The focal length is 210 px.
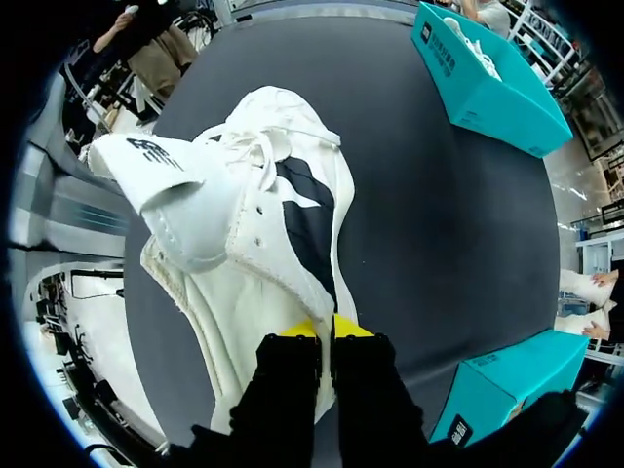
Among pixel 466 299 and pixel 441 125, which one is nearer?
pixel 466 299

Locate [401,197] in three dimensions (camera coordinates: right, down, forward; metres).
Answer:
(0.101, -0.058, 0.264)

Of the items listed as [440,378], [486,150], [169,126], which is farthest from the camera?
[169,126]

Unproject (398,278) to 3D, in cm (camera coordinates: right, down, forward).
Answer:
(9.2, 5.0, 25.1)

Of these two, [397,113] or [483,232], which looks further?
[397,113]

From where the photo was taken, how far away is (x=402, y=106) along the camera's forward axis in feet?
0.928

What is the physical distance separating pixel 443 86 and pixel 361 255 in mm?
365

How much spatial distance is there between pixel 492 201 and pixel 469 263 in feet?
0.398

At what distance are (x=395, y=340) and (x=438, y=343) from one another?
6.9 cm

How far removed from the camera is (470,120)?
0.812 feet

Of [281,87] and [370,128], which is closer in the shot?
[370,128]

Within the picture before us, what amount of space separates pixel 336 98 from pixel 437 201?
234 mm

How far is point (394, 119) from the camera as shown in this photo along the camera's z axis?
0.917ft

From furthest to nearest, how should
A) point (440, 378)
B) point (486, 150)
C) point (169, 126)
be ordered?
point (169, 126) > point (486, 150) > point (440, 378)

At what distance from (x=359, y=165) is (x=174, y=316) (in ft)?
1.261

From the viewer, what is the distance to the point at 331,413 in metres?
0.225

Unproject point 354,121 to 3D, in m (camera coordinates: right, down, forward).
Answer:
(0.042, -0.186, 0.281)

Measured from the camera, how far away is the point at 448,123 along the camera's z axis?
10.88 inches

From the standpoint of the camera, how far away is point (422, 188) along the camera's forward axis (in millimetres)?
264

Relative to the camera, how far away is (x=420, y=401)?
22.2 centimetres

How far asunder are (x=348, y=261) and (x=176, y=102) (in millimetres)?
551

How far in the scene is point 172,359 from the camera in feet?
0.814

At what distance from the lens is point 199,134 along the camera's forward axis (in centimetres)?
29.5
